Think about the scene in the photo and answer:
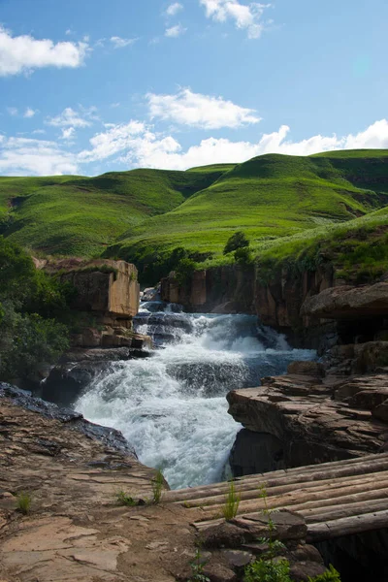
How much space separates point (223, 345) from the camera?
26484 millimetres

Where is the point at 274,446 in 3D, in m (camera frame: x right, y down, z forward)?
(1.71, 3.32, 10.74)

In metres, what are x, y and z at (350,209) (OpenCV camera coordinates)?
(24.09, -12.60, 77.38)

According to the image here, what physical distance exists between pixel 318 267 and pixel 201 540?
19819 millimetres

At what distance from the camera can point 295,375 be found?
13.4 metres

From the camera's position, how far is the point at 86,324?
2331 cm

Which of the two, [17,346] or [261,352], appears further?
[261,352]

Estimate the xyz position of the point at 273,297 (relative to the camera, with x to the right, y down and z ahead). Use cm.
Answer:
(434, 35, 2764)

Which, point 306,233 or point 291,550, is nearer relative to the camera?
point 291,550

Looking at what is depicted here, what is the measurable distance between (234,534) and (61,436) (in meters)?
6.22

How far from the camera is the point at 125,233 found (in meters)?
76.3

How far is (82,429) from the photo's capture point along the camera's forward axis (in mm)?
11023

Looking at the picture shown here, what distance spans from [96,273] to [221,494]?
63.7 feet

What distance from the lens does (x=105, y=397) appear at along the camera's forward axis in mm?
18328

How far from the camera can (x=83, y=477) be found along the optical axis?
24.7ft

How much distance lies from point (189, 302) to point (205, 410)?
23.3m

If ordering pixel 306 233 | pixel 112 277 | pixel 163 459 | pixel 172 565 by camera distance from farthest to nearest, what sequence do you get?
pixel 306 233
pixel 112 277
pixel 163 459
pixel 172 565

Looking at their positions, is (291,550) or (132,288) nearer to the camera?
(291,550)

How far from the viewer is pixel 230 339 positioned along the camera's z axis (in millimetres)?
26859

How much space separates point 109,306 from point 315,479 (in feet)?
60.0

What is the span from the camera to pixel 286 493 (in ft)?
19.3

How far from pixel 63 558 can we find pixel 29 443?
17.3 feet

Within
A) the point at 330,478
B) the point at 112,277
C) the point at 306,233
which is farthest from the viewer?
the point at 306,233
